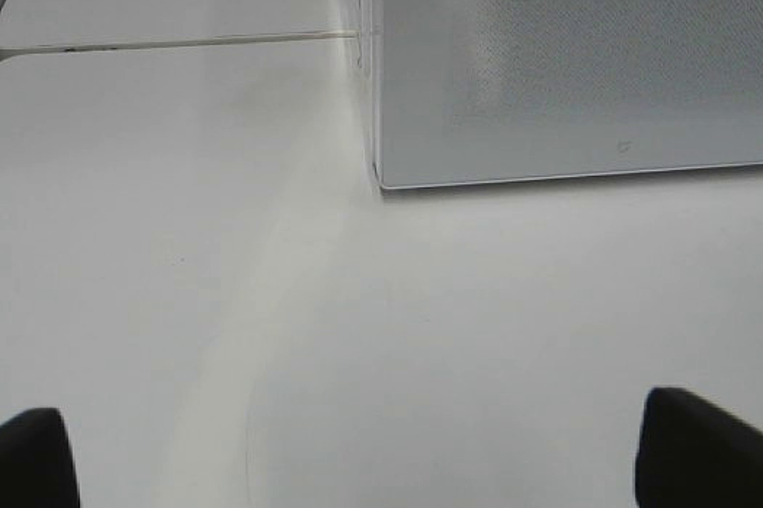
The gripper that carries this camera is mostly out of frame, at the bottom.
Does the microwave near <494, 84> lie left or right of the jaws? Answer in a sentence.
Pretty sure it's right.
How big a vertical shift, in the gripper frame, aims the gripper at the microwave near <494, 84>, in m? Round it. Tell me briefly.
About 0.04m up.
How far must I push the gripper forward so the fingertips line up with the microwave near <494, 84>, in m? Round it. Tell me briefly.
Still 0.38m.
